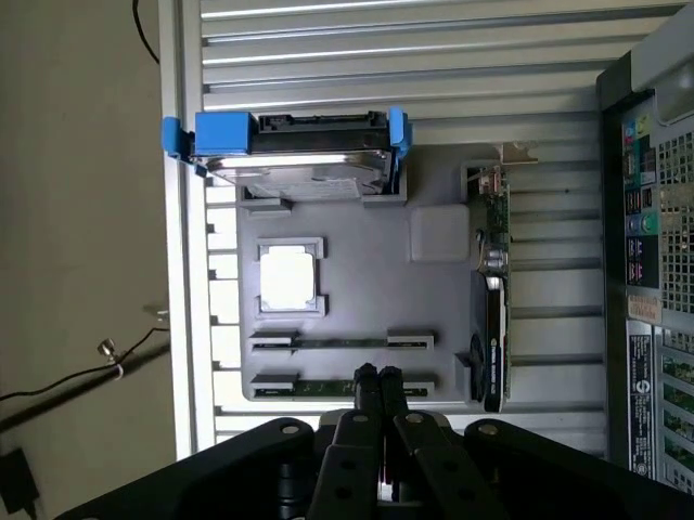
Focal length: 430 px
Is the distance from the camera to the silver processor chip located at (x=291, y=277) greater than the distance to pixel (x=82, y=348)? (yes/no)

no

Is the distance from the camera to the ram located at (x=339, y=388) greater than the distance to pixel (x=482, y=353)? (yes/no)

yes

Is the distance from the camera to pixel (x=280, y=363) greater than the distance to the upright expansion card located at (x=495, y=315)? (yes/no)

yes

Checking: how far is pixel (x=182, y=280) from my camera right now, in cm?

Close to 36.8 cm.

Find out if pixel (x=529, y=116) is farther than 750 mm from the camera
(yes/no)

no

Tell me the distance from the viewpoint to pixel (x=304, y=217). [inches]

13.8 in or so.

